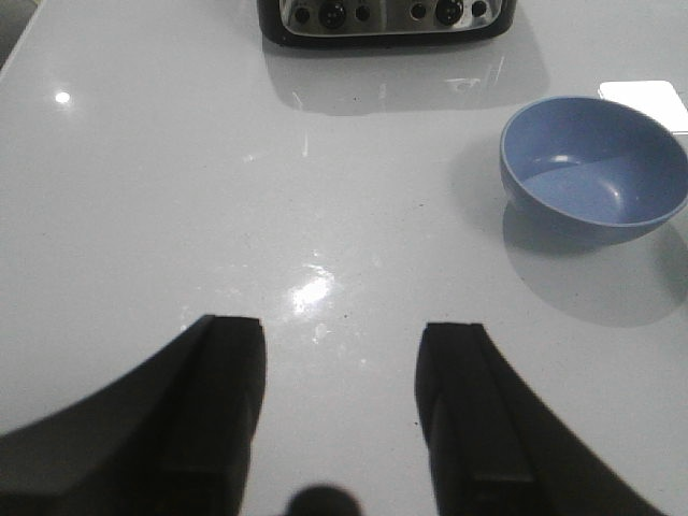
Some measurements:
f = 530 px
Which is at less depth: the spot at (303, 417) or the spot at (294, 34)?
A: the spot at (294, 34)
B: the spot at (303, 417)
-> B
Which is at less depth: the spot at (383, 254) or the spot at (410, 467)?
A: the spot at (410, 467)
B: the spot at (383, 254)
-> A
Which is at less depth: the spot at (380, 23) or the spot at (593, 388)?
A: the spot at (593, 388)
B: the spot at (380, 23)
-> A
Looking at this photo, what's the depth of the spot at (410, 396)?
A: 339mm
B: 198mm
-> A
How far is the spot at (294, 34) located from the spot at (410, 396)?
A: 377mm
B: 268mm
-> A
Calculate the distance from the spot at (380, 23) to the spot at (410, 467).
A: 199mm
B: 409mm
-> B
